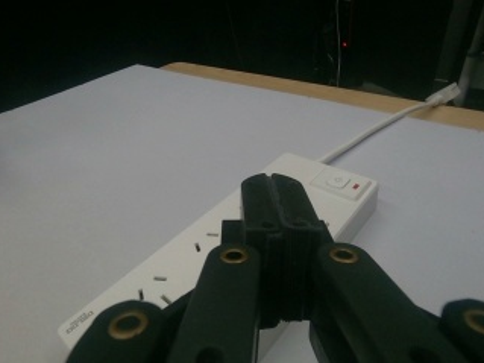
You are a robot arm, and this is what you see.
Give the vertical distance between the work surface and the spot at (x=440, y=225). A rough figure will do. 0 cm
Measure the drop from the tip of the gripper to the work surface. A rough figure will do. 11 cm
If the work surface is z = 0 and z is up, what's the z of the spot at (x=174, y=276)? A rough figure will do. 2 cm
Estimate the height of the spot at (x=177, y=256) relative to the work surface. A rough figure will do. 2 cm
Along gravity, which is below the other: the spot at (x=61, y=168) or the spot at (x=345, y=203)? The spot at (x=61, y=168)
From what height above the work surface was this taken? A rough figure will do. 18 cm
